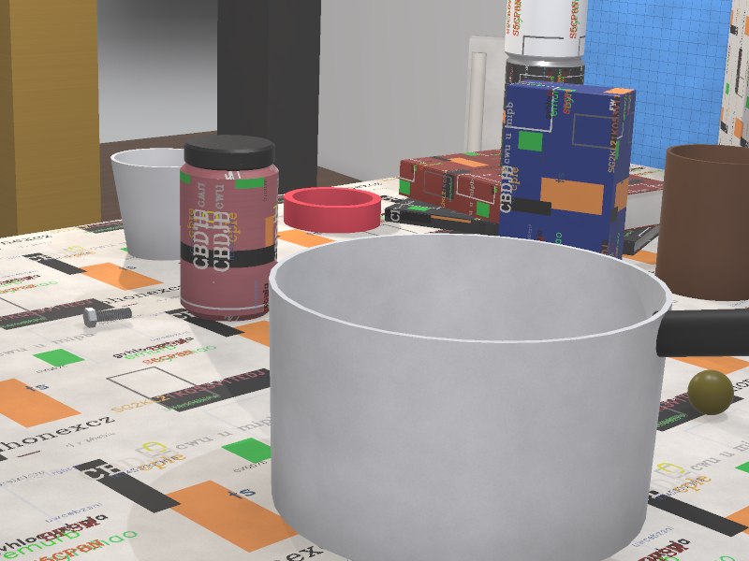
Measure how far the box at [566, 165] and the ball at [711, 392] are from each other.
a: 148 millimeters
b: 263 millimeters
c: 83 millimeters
b

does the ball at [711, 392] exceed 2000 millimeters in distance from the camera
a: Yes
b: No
b

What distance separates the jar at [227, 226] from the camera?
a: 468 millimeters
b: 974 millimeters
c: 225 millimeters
b

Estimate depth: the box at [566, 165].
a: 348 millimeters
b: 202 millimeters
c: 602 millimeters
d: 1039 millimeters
d

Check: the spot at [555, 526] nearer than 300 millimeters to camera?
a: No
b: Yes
a

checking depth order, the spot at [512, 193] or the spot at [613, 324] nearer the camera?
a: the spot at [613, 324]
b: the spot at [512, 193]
a

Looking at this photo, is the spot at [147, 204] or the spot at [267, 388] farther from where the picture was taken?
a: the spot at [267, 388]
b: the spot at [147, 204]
b

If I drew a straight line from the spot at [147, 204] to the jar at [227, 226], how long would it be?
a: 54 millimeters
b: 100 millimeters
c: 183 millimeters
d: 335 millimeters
c

